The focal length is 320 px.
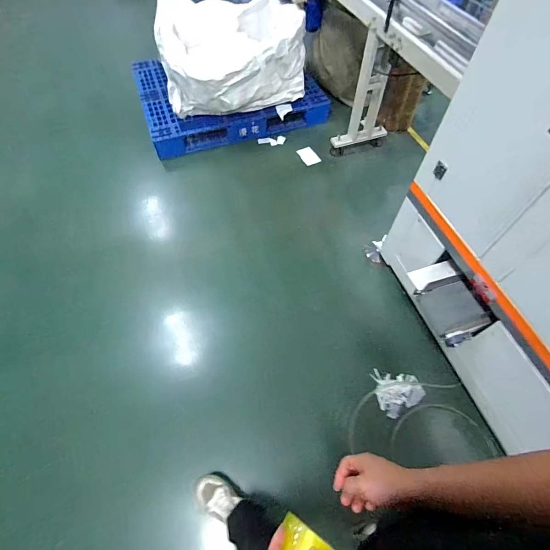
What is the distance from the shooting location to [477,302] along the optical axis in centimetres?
118.9

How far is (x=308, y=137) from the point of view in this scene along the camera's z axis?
2.411m

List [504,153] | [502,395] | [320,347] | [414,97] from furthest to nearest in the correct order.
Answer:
[414,97] → [320,347] → [502,395] → [504,153]

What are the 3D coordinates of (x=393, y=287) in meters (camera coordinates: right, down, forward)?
(0.593, 0.061, 1.589)

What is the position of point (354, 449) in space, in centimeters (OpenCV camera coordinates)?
(33.3, 73.0, 133.0)

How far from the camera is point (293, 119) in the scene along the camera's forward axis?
2.290m

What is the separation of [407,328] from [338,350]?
33.8cm

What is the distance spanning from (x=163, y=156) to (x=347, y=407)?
1.926 meters

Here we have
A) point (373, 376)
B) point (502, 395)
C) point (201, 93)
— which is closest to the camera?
point (502, 395)

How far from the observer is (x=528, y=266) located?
911 mm

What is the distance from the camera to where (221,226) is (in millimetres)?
2139

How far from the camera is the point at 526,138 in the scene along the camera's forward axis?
0.822m

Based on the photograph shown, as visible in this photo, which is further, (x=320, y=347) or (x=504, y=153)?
(x=320, y=347)

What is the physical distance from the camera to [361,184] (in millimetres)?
2292

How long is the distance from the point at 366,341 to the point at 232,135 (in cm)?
164.7

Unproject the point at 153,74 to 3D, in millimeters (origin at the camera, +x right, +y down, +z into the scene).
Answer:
(-894, -1479, 2341)

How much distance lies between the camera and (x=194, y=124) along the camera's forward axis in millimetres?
2141

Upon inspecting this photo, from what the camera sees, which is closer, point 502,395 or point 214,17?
point 502,395

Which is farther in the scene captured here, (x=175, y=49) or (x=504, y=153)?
(x=175, y=49)

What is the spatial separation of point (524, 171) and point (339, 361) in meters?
1.028

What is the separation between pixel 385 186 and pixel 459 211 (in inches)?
47.40

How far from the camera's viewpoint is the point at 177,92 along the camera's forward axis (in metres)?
2.048

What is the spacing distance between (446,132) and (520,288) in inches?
21.99
